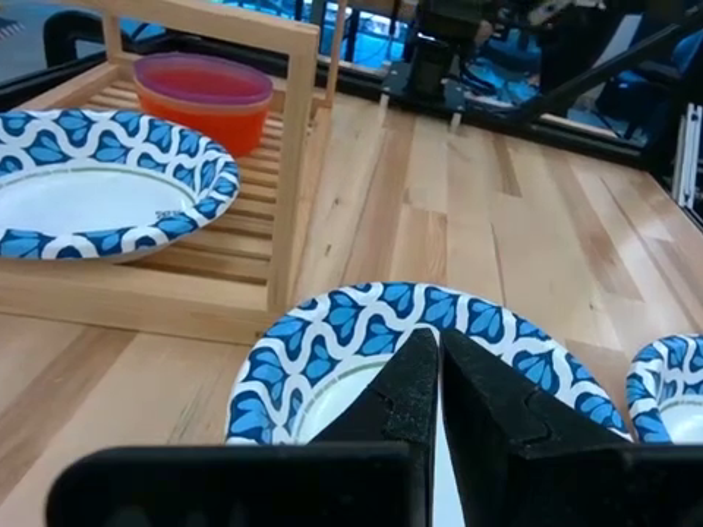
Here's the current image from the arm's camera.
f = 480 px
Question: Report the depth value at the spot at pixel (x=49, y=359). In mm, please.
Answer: Estimated at 249 millimeters.

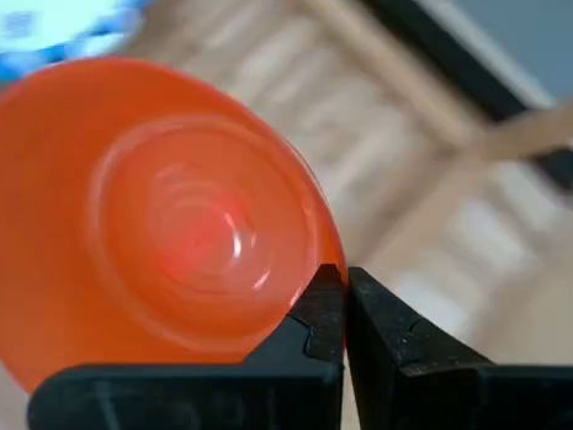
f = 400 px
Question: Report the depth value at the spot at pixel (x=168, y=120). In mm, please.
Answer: Estimated at 130 millimeters.

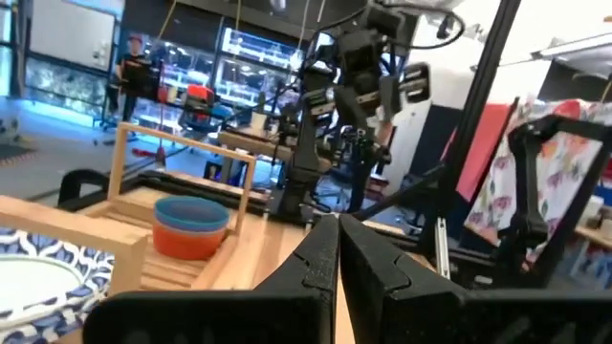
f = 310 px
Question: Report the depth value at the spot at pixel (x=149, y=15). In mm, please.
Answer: Estimated at 4643 millimeters.

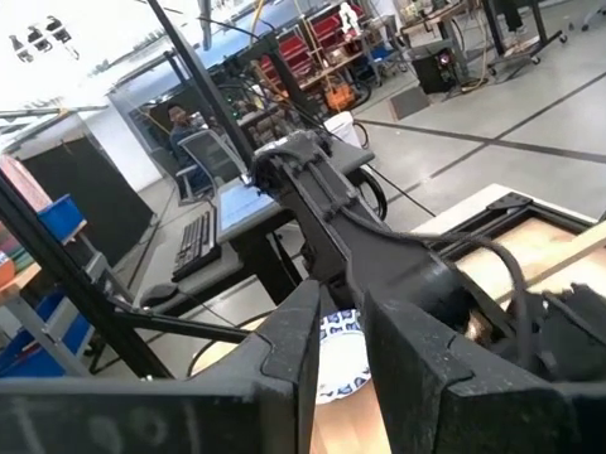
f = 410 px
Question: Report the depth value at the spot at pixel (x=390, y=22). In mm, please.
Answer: Estimated at 6036 millimeters.

